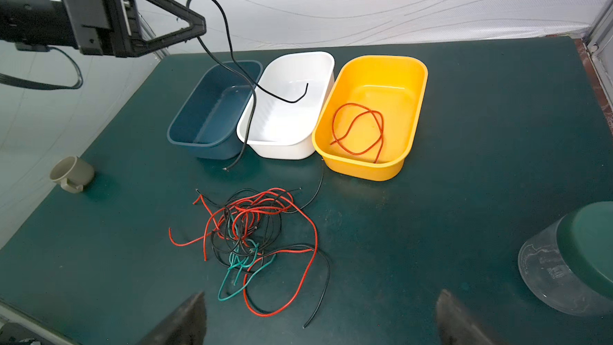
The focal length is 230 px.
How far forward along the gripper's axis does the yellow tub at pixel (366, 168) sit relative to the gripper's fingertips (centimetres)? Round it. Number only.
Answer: 26
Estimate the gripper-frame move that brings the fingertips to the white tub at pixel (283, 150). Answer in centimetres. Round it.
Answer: left: 6 / down: 7 / forward: 33
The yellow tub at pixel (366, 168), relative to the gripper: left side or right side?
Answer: right
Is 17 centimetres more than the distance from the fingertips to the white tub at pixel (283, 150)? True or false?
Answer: false
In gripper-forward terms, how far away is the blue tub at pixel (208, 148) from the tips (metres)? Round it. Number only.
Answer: 0.36
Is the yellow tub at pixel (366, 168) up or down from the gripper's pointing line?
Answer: down
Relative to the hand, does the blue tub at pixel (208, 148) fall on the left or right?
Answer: left
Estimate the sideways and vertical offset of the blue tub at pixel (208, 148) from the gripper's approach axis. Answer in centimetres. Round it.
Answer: left: 21 / down: 7
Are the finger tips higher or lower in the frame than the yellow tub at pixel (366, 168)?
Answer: lower
